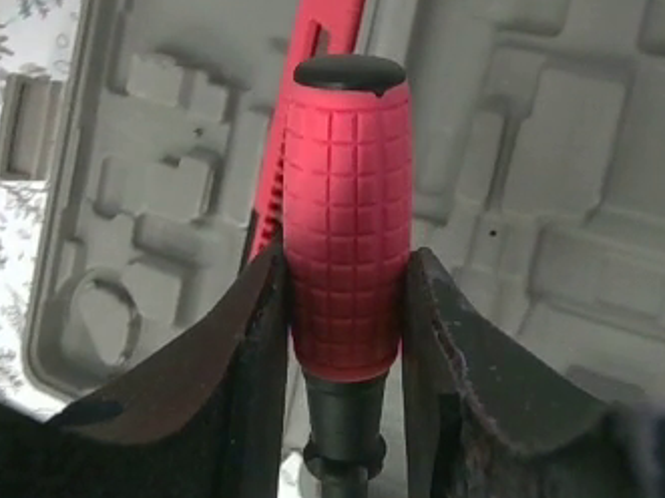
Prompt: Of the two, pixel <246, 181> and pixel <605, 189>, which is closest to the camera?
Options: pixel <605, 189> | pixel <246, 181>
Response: pixel <605, 189>

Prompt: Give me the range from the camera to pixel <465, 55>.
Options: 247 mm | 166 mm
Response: 247 mm

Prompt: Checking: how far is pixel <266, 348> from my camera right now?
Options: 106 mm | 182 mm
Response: 106 mm

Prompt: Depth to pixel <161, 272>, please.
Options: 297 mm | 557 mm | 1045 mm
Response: 297 mm

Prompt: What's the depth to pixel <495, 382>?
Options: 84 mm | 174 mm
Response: 84 mm

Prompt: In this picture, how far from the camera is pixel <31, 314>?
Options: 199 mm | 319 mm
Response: 319 mm

